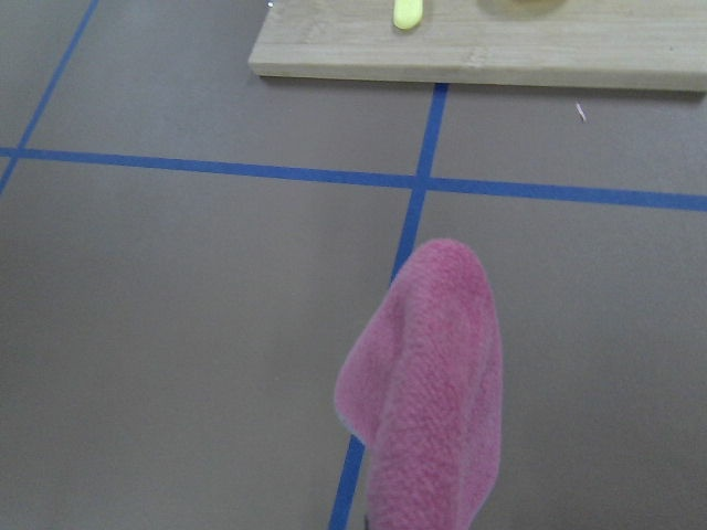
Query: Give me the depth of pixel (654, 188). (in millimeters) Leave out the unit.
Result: 299
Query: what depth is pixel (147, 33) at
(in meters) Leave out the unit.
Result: 0.49
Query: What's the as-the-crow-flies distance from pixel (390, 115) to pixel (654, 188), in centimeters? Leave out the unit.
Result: 18
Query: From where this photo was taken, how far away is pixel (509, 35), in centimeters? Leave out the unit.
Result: 35
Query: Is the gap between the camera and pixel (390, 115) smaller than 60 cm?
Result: yes
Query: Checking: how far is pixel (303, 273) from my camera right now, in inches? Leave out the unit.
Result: 14
